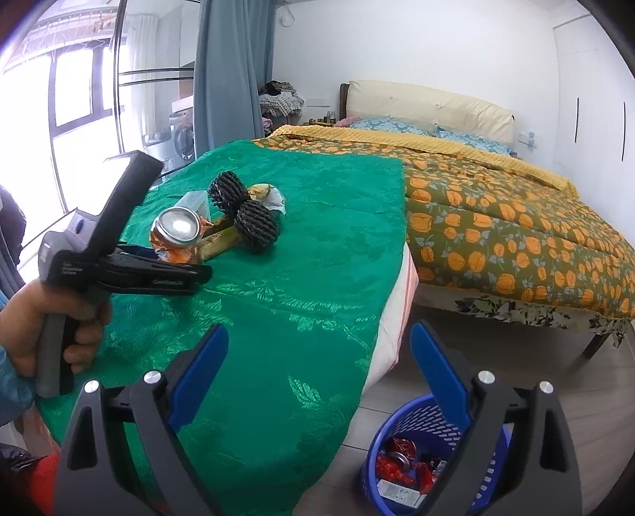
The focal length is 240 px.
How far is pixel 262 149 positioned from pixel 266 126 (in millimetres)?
1513

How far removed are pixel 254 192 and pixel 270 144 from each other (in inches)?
28.65

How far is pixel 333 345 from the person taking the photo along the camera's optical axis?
0.176 m

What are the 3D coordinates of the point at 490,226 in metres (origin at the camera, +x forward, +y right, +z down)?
(0.448, 0.393, -0.082)

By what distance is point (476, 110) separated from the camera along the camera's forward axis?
1555 millimetres

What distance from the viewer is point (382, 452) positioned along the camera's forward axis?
1.367ft

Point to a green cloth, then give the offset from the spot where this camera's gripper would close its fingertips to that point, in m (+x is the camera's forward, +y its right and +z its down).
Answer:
[278,278], offset (0.120, -0.041, -0.021)

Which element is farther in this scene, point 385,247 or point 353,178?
point 353,178

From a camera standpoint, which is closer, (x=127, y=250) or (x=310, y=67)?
(x=127, y=250)

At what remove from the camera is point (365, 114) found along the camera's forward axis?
197.5cm

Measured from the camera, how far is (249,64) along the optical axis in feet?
5.126

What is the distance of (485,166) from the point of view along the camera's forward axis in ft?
3.044

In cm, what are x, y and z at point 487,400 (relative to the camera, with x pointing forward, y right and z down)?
(5.4, 5.4, 4.3)

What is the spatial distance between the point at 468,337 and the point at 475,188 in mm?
505

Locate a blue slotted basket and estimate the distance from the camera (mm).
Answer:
[397, 436], 431 mm

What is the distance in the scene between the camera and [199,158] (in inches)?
27.53

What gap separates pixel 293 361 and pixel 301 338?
21mm

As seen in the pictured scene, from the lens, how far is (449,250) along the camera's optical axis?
46.2 centimetres

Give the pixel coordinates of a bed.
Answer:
(496, 206)
